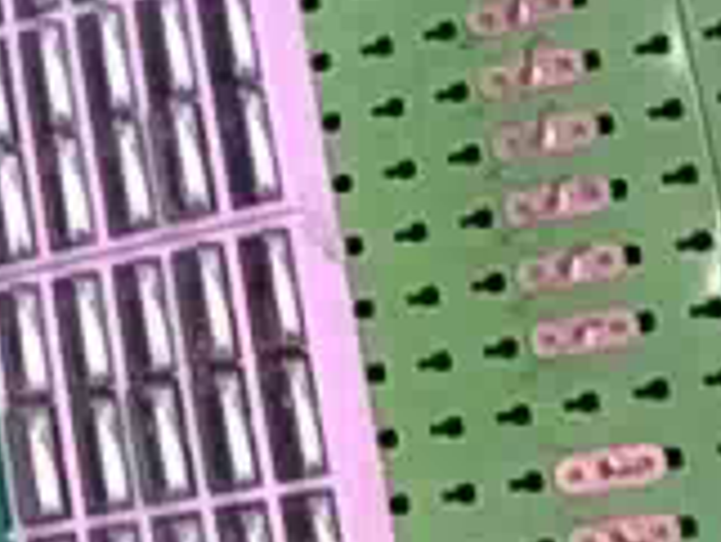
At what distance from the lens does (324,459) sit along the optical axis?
572 mm

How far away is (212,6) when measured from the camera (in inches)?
25.10

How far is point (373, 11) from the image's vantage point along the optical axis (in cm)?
78.0

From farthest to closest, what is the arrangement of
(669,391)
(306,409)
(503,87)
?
(503,87), (669,391), (306,409)

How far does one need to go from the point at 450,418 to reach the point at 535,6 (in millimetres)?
317

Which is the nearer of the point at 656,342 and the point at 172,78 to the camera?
the point at 172,78

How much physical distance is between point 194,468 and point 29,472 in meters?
0.110

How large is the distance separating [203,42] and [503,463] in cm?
35.9

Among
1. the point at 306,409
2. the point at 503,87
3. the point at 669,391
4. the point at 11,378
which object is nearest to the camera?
the point at 306,409

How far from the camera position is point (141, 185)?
0.622 m

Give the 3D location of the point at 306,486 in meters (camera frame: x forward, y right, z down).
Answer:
(0.572, -0.033, 0.130)

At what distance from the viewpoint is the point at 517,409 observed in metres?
0.716

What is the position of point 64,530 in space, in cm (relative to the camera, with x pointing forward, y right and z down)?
(59.2, -18.6, 16.4)

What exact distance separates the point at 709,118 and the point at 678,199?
0.206 ft

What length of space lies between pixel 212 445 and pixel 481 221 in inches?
11.26

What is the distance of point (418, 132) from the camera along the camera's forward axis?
0.757 m

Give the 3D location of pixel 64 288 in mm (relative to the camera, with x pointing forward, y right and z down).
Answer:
(620, -190, 12)

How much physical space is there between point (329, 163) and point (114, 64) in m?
0.190

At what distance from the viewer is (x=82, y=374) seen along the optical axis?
60.6 centimetres

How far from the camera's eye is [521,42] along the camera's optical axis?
754 millimetres

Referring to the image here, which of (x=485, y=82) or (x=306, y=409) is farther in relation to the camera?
(x=485, y=82)

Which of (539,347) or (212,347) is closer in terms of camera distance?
(212,347)

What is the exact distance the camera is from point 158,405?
59.4 centimetres
